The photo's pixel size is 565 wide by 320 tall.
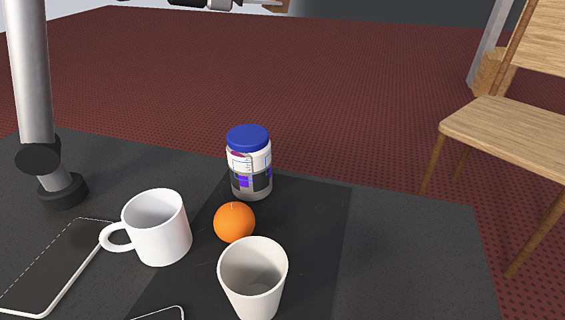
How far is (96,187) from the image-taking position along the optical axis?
22.60 inches

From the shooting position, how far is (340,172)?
5.165 feet

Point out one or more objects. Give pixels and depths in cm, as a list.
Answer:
- phone [54,270]: 42.5 cm
- mug [156,239]: 40.1 cm
- jar [250,161]: 47.8 cm
- cup [253,276]: 40.1 cm

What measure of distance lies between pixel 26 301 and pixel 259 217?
327mm

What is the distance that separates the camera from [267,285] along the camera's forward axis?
1.331 feet

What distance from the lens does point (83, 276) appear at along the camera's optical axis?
42.6 centimetres

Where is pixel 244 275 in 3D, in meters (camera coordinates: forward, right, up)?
(0.393, -0.050, -0.150)

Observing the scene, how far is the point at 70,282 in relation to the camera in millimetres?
413

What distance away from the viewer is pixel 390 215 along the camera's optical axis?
1.690 feet

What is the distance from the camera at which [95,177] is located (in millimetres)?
597

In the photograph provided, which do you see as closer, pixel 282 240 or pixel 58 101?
pixel 282 240

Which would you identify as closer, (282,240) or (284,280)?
(284,280)

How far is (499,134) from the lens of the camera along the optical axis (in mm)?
1007

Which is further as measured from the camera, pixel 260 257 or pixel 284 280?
pixel 260 257

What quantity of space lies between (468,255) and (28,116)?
679 mm

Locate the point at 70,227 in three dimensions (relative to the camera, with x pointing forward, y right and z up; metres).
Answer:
(0.486, -0.342, -0.109)

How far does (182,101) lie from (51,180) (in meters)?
1.843

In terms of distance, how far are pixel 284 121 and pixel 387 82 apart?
1064 millimetres
